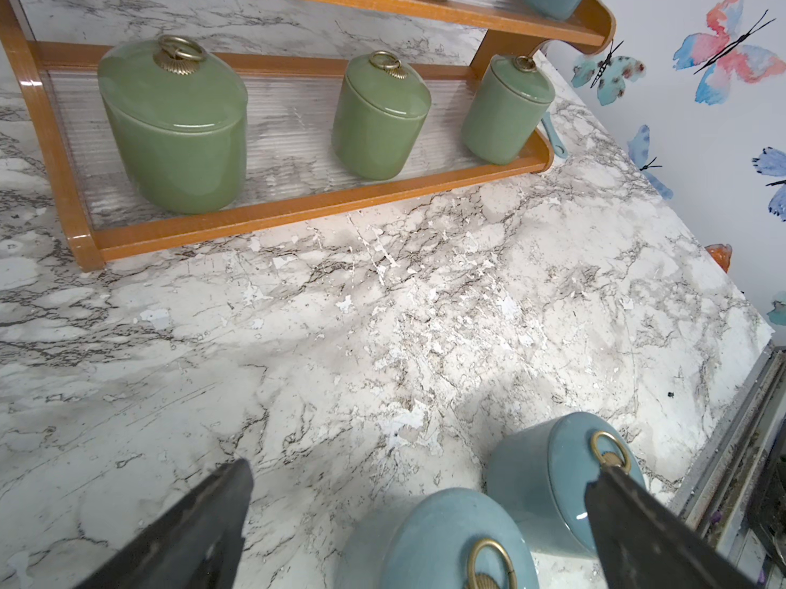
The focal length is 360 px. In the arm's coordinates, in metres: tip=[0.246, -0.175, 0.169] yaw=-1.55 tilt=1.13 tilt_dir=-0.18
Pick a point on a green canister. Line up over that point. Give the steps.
Green canister: at (174, 94)
Spot straight below the gripper: (314, 516)
Gap right in the image ~ -0.122 m
Gap up in the image ~ 0.175 m
Image right, in the arm's axes = (cos(yaw), sin(yaw)) = (cos(-1.55), sin(-1.55)) = (0.021, -1.000)
Image up, in the arm's axes = (-sin(yaw), cos(yaw)) = (1.000, 0.021)
Move = gap right * image right + gap up * image up = -0.122 * (0.021, -1.000) + 0.175 * (1.000, 0.021) = (0.172, 0.126) m
New position = tip + move = (0.246, -0.175) + (0.172, 0.126) = (0.418, -0.049) m
Length of the move = sqrt(0.172**2 + 0.126**2) = 0.213 m
Lined up to begin with (within 0.02 m)? 0.213 >= 0.02, so no
